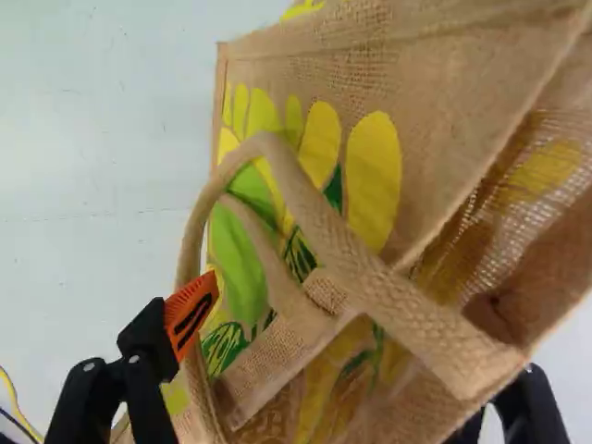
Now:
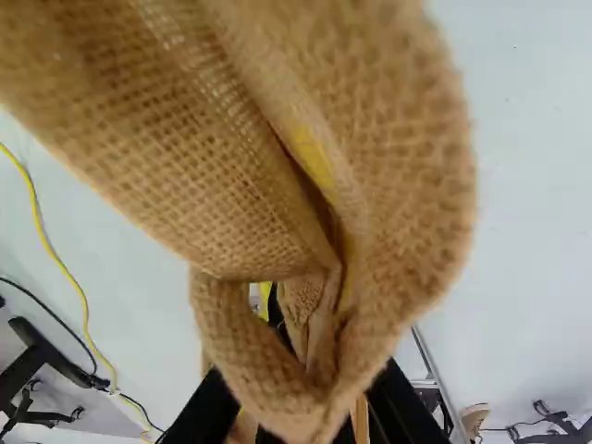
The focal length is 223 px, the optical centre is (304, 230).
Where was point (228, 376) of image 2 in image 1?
moved
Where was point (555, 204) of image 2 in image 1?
out of view
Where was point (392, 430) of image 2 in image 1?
on the gripper
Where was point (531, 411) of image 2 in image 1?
out of view
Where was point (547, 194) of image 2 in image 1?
out of view
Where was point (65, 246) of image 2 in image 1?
out of view
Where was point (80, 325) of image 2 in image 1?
[11, 404]
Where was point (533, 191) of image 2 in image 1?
out of view
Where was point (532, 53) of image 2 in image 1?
out of view
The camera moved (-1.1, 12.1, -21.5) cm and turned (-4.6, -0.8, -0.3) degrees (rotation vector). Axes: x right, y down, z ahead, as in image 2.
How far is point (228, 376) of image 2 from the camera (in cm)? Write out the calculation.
Match in image 1: it moved, so can't triangulate
Estimated depth ≈ 9.8 cm
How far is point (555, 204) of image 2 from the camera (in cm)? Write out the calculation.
Match in image 1: out of view, so can't triangulate
Estimated depth ≈ 59.8 cm
